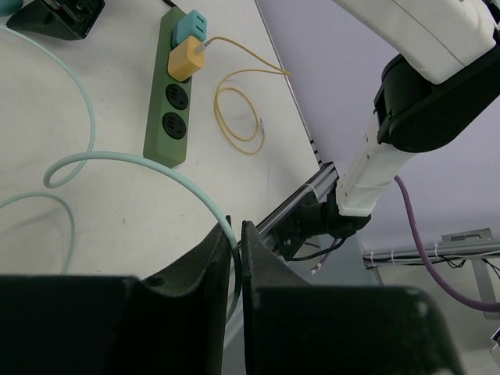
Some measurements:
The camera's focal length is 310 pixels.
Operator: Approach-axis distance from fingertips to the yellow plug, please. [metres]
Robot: 0.288 metres.
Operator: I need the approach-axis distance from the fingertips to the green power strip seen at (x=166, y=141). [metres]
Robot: 0.204 metres.
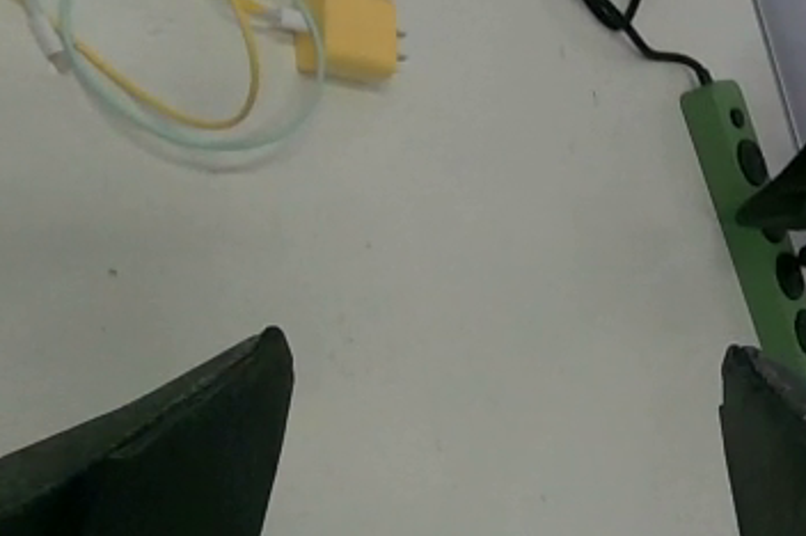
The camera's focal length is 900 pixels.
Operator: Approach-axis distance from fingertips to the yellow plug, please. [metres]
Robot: 0.285 metres.
